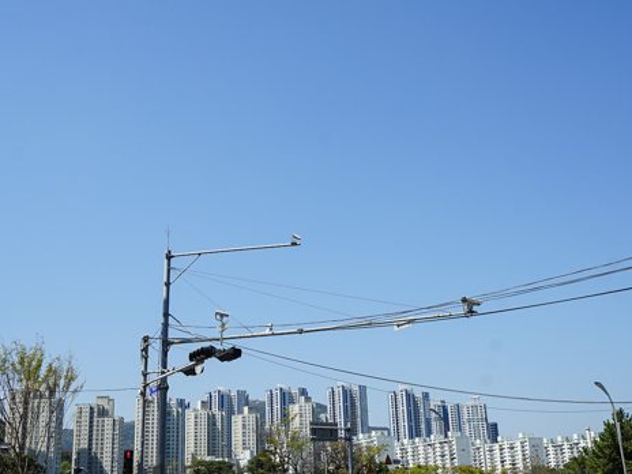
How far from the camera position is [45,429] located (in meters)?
30.4

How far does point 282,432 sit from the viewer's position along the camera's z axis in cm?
6658

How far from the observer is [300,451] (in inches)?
2667

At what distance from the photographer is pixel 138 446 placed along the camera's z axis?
979 inches

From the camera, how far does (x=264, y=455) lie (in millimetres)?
70109

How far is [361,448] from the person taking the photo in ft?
247

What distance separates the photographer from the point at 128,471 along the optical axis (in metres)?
24.2

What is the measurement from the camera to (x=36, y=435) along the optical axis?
101 ft

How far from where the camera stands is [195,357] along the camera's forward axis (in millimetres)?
21553
